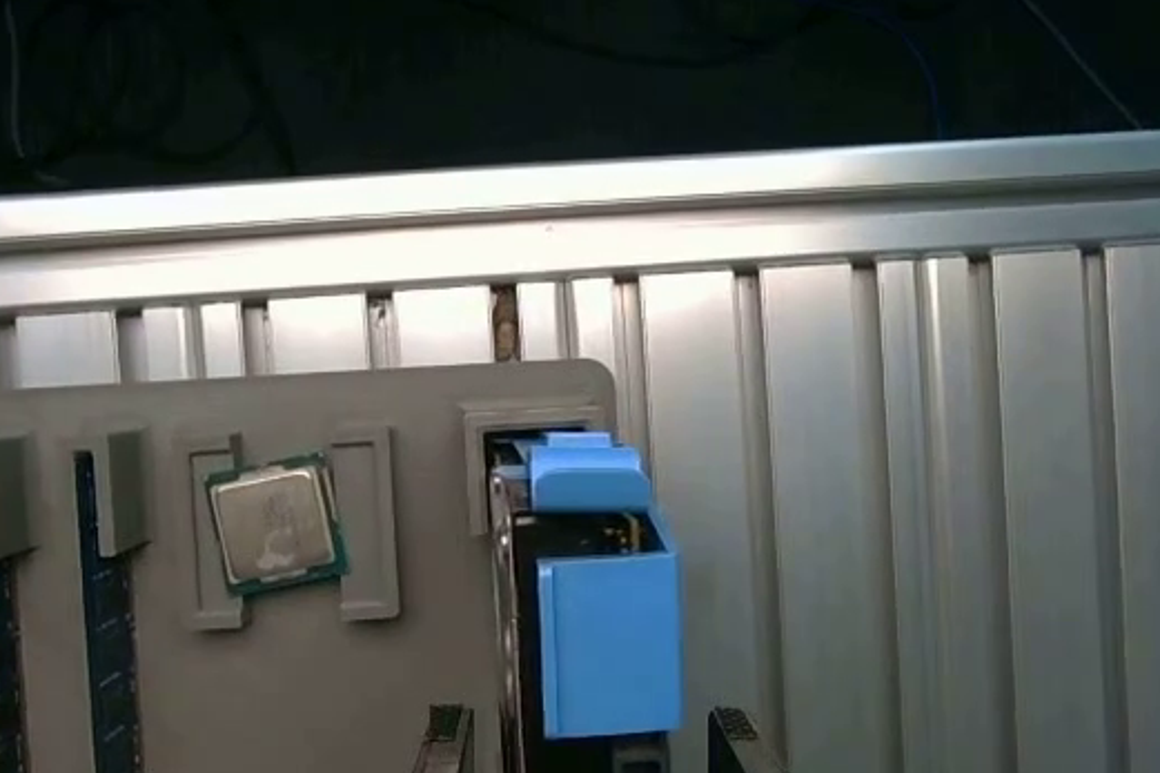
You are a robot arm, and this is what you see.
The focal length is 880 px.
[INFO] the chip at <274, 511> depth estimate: 26.2 cm
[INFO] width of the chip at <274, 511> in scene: 3.5 cm
